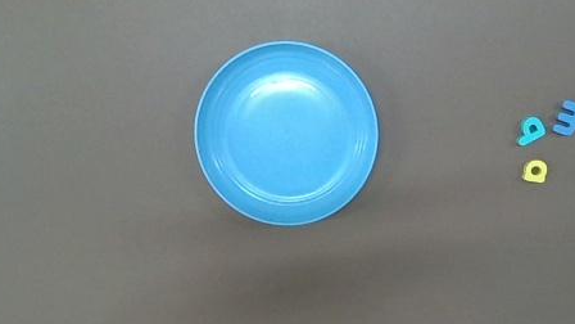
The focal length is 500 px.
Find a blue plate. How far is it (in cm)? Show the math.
Pixel: (286, 129)
Endpoints: (286, 41), (286, 224)
Apparent size = 224 − 41 = 183 px
Actual size ≈ 19.5 cm
Depth = focal length × actual size / apparent size = 500 × 19.5 / 183 = 53.3 cm
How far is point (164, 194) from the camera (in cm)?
56.9
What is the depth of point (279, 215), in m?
0.554
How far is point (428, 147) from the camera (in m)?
0.558
